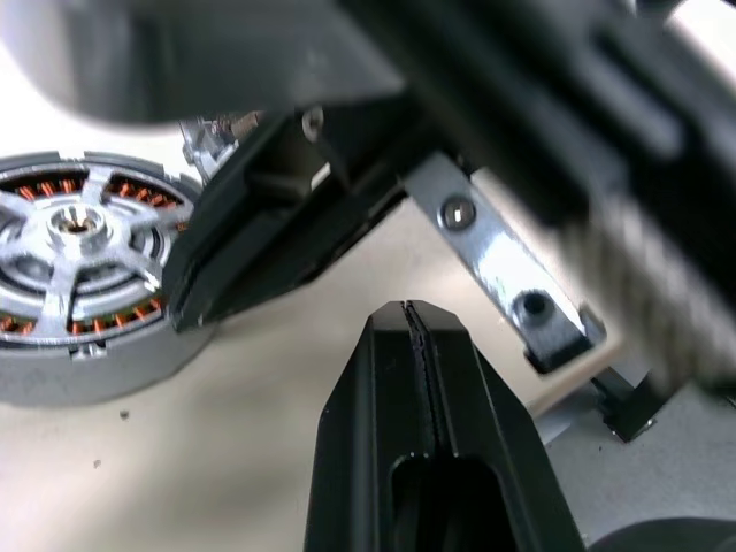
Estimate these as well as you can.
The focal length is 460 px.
Which is nearer to the camera, would you say: pixel column 238, row 152 or pixel column 697, row 214? Return JSON. -> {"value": "pixel column 697, row 214"}
Depth estimate for pixel column 599, row 340, please. Measure in millimetres. Return JSON. -> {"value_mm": 68}
How much distance separates the camera from pixel column 553, row 297? Measure in millimetres. Return JSON. -> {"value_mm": 71}
What is the distance between pixel column 697, row 214 and pixel column 152, row 386, measured point to point? Measure in millimetres. Return JSON. -> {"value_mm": 140}
